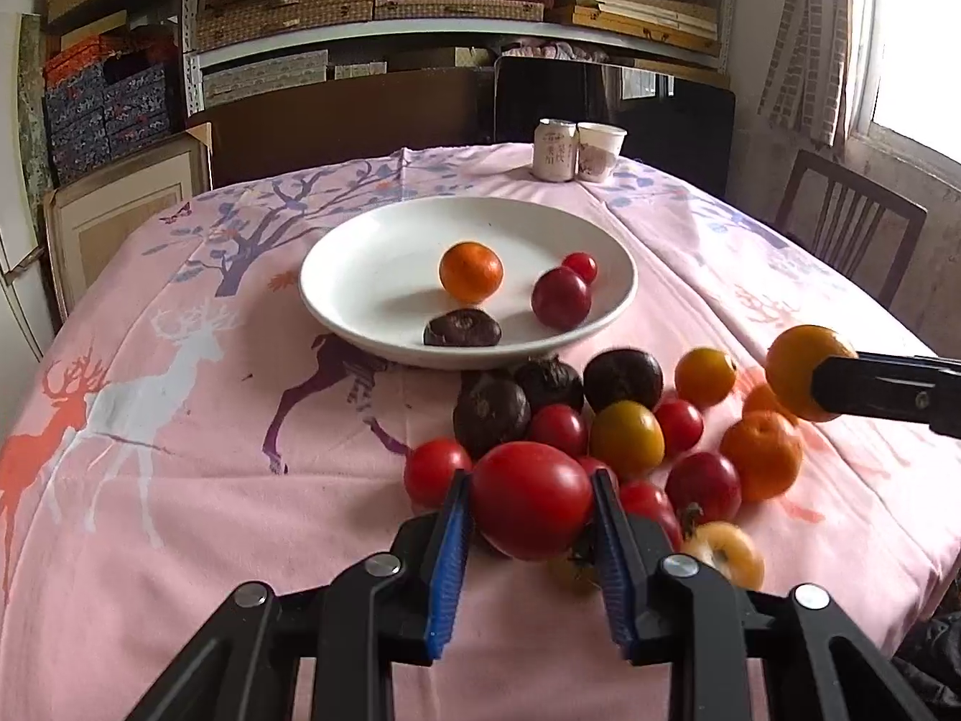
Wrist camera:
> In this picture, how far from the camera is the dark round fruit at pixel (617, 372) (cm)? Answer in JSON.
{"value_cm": 22.6}
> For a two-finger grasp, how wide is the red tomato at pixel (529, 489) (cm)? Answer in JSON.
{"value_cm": 3.0}
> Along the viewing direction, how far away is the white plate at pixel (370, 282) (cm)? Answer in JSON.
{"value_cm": 33.8}
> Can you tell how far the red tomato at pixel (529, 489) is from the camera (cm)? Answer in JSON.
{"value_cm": 10.3}
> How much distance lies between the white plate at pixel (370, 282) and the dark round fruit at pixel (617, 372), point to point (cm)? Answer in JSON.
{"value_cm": 22.0}
